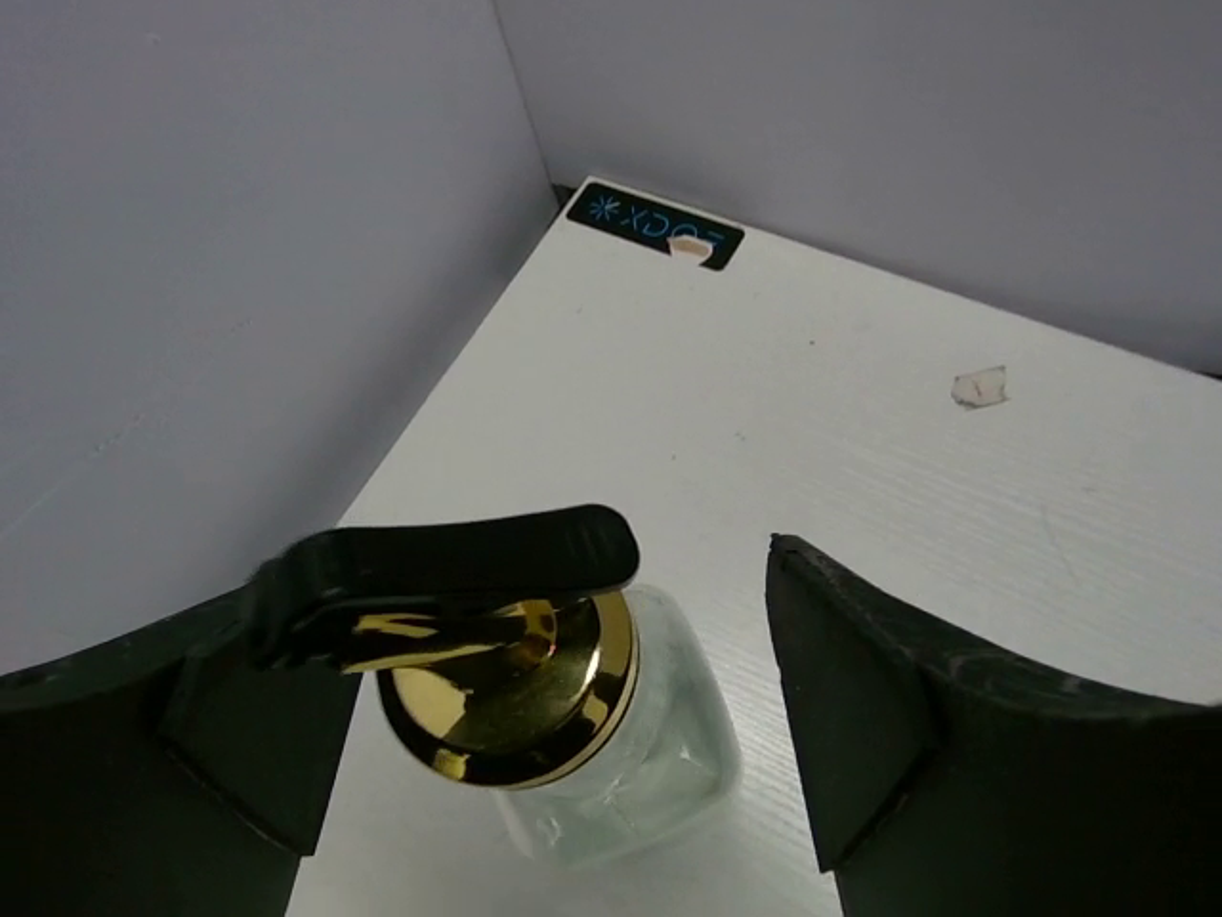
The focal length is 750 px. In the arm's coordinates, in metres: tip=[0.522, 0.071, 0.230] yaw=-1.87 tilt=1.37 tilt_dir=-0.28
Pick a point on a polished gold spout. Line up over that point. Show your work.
Polished gold spout: at (506, 690)
Where the gripper would land: (645, 724)
Error right in the picture ~ -0.001 m
Error up in the picture ~ -0.036 m (measured in the arm's xy plane; from this camera angle, the point appears above the landing spot)
Picture right, in the arm's axes = (cos(yaw), sin(yaw)) = (cos(-1.87), sin(-1.87)) = (-0.295, -0.956)
Picture up, in the arm's axes = (-sin(yaw), cos(yaw)) = (0.956, -0.295)
Move = error right * picture right + error up * picture up = -0.001 * (-0.295, -0.956) + (-0.036) * (0.956, -0.295) = (-0.034, 0.012) m
New position = tip + move = (0.522, 0.071) + (-0.034, 0.012) = (0.488, 0.083) m
Distance to move = sqrt((-0.034)**2 + 0.012**2) = 0.036 m
Lined up already (within 0.02 m)? 0.036 >= 0.02, so no
